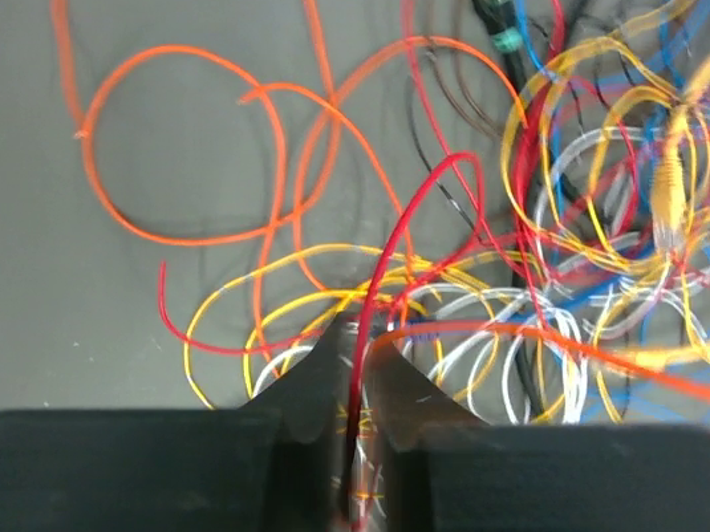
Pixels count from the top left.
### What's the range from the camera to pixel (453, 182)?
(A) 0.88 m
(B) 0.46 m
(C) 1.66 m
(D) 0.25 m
(D) 0.25 m

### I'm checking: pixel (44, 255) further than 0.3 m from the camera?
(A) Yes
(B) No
(B) No

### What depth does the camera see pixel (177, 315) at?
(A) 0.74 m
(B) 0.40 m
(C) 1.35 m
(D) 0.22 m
(D) 0.22 m

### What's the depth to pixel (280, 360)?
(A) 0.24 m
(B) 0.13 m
(A) 0.24 m

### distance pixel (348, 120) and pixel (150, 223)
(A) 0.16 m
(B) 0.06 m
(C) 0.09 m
(C) 0.09 m

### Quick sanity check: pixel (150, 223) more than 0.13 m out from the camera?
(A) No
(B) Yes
(B) Yes

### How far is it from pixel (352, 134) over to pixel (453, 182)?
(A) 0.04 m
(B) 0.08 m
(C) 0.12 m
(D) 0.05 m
(D) 0.05 m

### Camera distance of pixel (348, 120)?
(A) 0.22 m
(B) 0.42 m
(A) 0.22 m

